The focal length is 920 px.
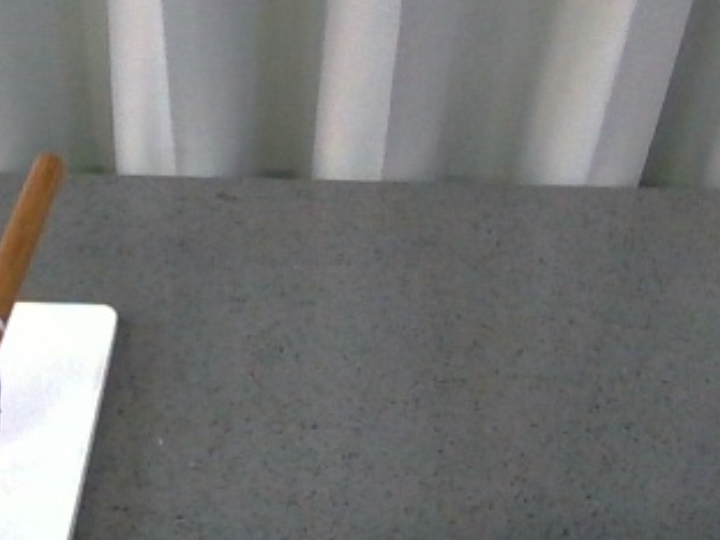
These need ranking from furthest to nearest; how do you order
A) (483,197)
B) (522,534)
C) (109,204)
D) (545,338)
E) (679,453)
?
(483,197)
(109,204)
(545,338)
(679,453)
(522,534)

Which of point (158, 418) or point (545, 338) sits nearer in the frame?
point (158, 418)

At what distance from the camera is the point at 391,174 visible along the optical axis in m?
0.676

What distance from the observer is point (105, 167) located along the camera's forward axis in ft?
2.252

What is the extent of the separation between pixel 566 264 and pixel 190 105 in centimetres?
27.0

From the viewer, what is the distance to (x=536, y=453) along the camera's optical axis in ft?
1.545

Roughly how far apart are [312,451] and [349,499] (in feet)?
0.107

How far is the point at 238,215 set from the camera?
62.4 centimetres

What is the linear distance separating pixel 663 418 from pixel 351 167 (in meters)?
0.275

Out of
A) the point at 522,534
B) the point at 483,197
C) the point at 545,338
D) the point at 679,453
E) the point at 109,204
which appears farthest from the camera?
the point at 483,197

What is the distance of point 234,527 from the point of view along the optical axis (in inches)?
16.32

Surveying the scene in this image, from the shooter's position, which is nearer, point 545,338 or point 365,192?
point 545,338

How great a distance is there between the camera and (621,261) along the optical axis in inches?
24.34

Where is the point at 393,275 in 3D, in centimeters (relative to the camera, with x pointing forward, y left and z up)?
(58.1, -2.0, -0.3)

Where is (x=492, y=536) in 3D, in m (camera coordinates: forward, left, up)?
(0.428, -0.058, -0.118)

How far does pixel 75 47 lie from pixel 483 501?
0.410 m

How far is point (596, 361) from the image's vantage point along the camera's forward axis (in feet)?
1.748

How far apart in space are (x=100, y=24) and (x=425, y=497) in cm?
37.9

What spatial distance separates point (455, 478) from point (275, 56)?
0.325 metres

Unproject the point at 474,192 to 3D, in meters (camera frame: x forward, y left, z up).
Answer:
(0.676, -0.082, 0.057)

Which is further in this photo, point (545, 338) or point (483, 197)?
point (483, 197)

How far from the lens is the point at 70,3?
60.4 centimetres

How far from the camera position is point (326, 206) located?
642 mm
